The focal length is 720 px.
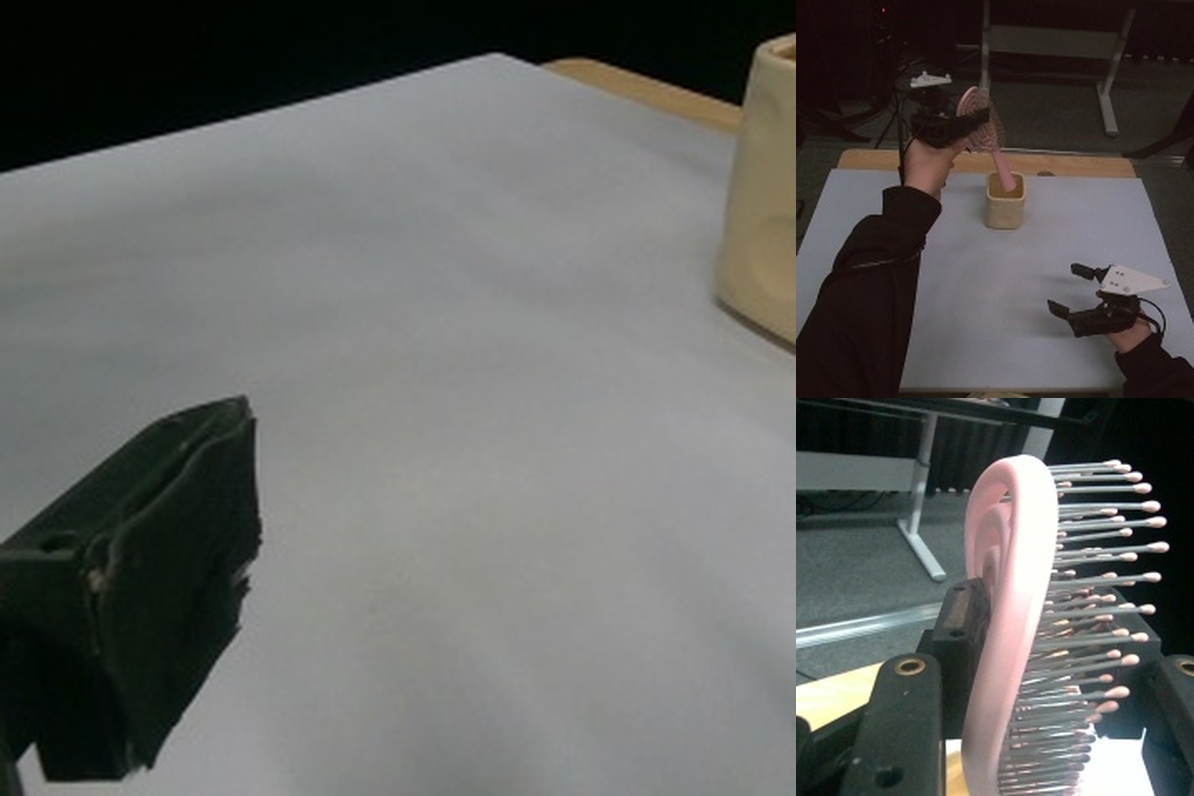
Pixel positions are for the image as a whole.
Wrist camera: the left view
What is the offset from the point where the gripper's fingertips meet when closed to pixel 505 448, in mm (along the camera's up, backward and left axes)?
(-12, -151, -18)

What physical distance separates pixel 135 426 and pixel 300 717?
0.485 feet

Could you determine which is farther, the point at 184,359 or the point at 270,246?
the point at 270,246

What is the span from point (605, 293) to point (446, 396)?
101mm

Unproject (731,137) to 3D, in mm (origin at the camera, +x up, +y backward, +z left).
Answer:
(174, -458, -222)

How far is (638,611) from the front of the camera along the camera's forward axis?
0.20 meters

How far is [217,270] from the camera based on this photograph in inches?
15.25

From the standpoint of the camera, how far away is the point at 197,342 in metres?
0.34

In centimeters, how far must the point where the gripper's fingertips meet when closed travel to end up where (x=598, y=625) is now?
11.4

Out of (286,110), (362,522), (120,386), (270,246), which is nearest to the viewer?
(362,522)

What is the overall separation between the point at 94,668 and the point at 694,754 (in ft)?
0.52

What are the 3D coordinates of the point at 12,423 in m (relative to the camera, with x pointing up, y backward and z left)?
(-0.010, -0.308, 0.153)

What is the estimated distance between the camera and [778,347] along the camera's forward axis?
0.29 m

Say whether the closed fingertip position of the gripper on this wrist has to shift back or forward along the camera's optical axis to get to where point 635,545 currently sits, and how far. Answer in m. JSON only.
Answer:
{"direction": "forward", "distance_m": 0.110}

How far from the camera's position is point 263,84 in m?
0.81

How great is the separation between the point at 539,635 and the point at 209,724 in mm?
91

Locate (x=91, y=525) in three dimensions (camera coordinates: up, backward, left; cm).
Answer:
(-1.1, -6.8, 2.7)

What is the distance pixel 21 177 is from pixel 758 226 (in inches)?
18.46

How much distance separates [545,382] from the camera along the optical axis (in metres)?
0.29

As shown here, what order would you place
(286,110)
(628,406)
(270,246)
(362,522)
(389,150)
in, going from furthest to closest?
(286,110) > (389,150) > (270,246) > (628,406) > (362,522)

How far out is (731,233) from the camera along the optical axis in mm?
282

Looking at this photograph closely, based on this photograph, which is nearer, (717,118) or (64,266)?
(64,266)

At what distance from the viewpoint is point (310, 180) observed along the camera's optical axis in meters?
0.46

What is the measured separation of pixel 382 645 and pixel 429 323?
0.16 m

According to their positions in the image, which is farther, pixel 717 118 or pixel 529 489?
pixel 717 118

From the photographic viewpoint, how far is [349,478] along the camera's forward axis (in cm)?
26.0

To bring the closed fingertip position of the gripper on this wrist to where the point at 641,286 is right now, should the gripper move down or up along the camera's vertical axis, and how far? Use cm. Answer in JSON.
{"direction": "up", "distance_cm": 5.9}
